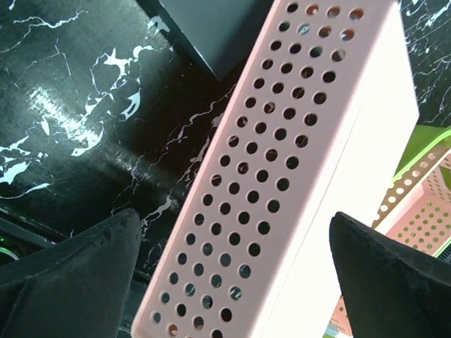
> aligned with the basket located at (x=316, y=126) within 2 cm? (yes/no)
no
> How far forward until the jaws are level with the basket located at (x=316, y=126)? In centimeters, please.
It's 7.8 cm.
